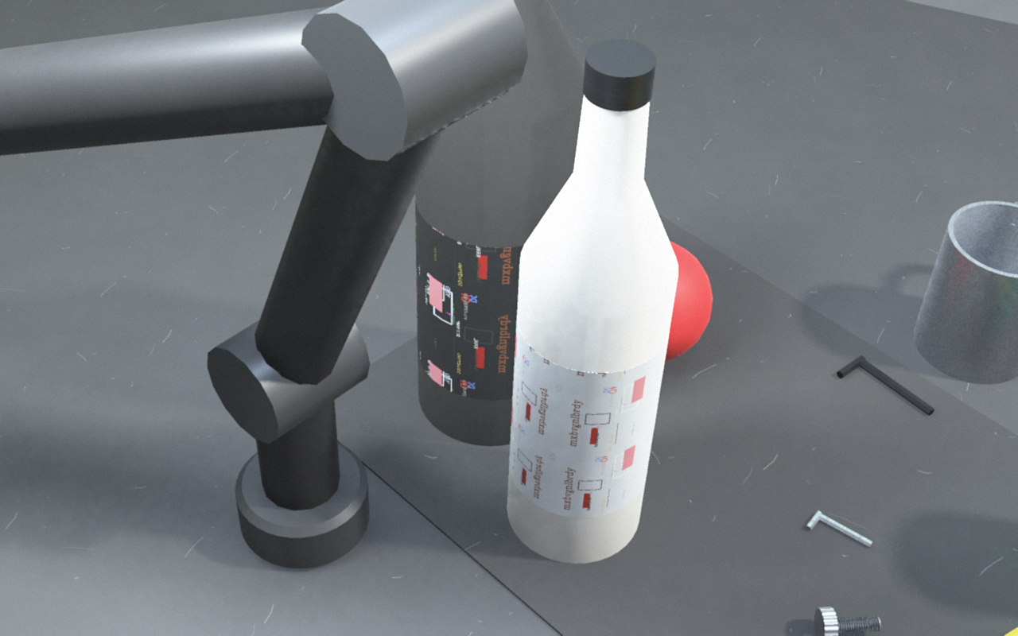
Euclidean the surface at (410, 318)–the mug at (974, 297) - 35.4cm
how much farther the surface at (928, 248) is than the mug at (974, 297) - 13.9cm
the bolt at (837, 626) distance from viewpoint - 70.8cm
the hex key at (837, 527)–the bolt at (837, 626) distance - 7.9cm
point-to-point distance the surface at (413, 143)–the surface at (250, 92) - 6.5cm
